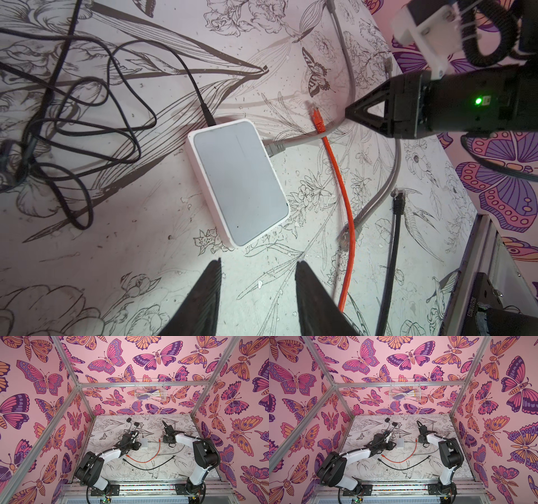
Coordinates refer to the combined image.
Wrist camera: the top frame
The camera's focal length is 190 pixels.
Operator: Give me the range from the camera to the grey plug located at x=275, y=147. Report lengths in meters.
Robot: About 0.224 m.
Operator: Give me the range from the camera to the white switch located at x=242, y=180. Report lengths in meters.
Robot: About 0.171 m.
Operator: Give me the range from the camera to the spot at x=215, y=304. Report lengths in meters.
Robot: About 0.083 m.
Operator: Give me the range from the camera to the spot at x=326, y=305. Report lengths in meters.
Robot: About 0.064 m.
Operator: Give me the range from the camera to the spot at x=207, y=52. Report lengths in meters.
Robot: About 0.223 m.
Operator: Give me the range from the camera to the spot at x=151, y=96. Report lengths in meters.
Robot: About 0.178 m.
